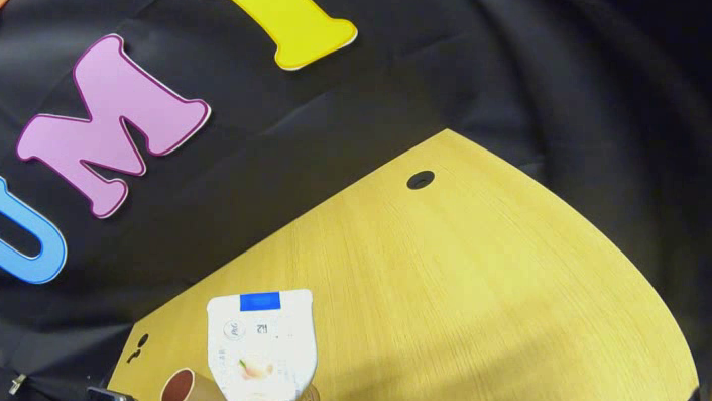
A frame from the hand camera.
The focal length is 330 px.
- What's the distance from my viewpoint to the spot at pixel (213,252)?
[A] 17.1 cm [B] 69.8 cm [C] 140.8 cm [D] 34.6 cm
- [B]
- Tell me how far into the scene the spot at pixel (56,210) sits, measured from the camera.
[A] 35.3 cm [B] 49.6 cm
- [B]
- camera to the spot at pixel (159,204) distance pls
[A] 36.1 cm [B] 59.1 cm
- [B]
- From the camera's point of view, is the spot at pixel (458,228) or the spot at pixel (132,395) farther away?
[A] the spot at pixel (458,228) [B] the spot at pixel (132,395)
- [B]
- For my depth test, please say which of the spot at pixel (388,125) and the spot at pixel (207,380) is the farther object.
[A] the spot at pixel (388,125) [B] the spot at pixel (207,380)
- [A]
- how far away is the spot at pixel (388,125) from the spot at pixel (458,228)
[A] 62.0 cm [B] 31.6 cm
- [B]
